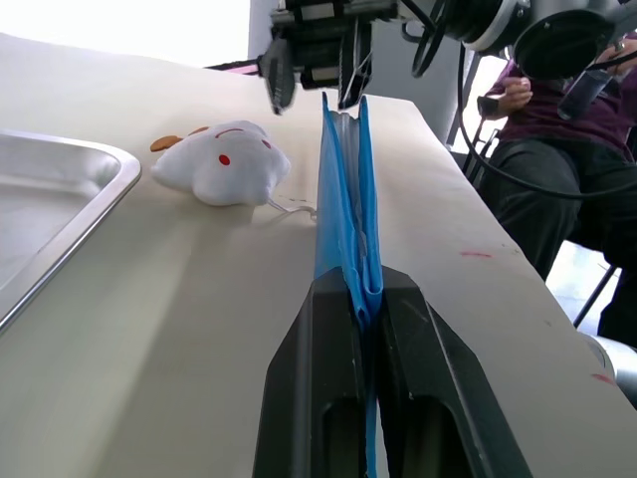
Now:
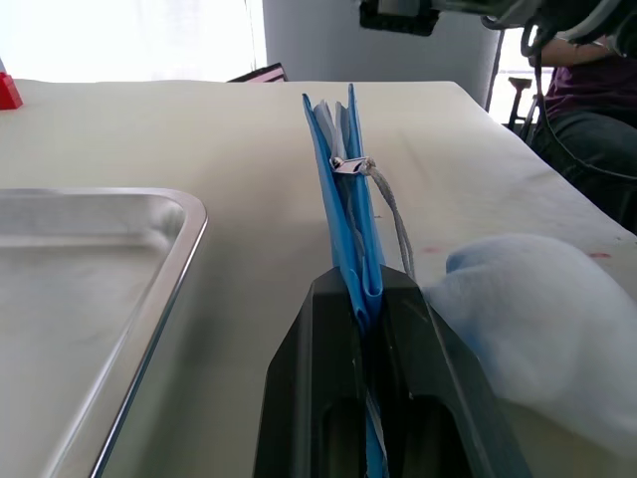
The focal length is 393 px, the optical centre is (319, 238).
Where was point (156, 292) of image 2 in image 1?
[73, 223]
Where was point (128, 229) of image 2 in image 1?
[65, 177]
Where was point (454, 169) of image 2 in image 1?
[385, 173]
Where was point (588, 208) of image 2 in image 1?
[488, 219]
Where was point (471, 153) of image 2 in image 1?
[405, 162]
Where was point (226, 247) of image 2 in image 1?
[155, 205]
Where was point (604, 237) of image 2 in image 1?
[492, 242]
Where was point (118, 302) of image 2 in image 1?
[41, 236]
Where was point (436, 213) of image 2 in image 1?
hidden
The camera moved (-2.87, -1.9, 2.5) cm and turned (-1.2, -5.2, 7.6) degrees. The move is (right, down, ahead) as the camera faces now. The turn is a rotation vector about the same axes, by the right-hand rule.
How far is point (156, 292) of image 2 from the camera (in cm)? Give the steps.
In image 1: (73, 223)
Lens distortion: small
With the camera's turn undone = (73, 223) rotated by (1.2, 5.2, -7.6) degrees = (120, 244)
Shift in y = 244 - 292 = -48 px
Pixels from centre = 244 - 238 = 6 px
Depth = (focal length · move down - pixels from centre · move ahead) / shift = (393 · (-1.9) - 6 · 2.5) / (-48) = (-746.7 - 15) / (-48) = -761.7 / (-48) = 15.9 cm
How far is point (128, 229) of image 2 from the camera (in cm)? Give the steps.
In image 1: (65, 177)
Lens distortion: small
With the camera's turn undone = (65, 177) rotated by (1.2, 5.2, -7.6) degrees = (106, 202)
Shift in y = 202 - 229 = -27 px
Pixels from centre = 202 - 238 = -36 px
Depth = (focal length · move down - pixels from centre · move ahead) / shift = (393 · (-1.9) - (-36) · 2.5) / (-27) = (-746.7 - (-90)) / (-27) = -656.7 / (-27) = 24.3 cm
